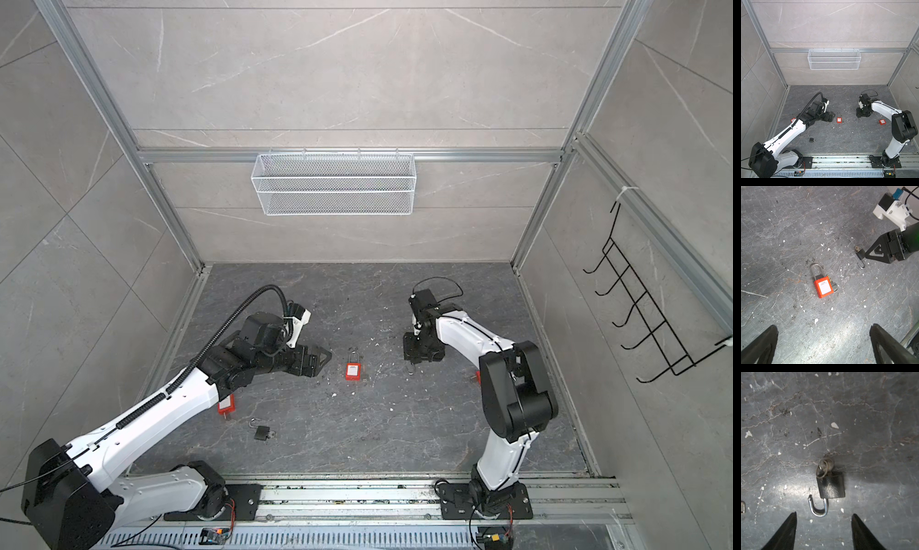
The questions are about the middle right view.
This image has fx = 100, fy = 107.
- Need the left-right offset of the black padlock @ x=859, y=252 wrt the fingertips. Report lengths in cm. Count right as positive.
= +12.7
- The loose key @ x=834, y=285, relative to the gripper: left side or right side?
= right
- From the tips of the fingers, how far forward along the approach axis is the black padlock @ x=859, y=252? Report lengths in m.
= 0.284
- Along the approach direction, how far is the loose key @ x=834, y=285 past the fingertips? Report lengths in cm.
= 19.4
